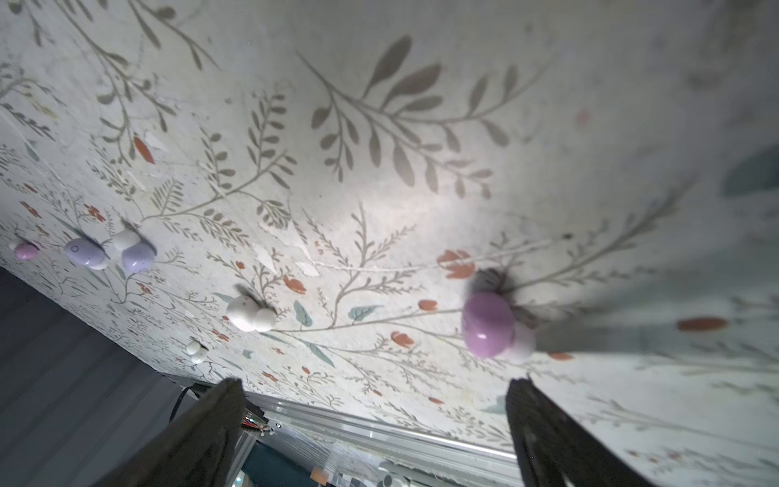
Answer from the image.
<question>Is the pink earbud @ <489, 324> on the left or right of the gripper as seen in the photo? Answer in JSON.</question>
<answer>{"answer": "right"}</answer>
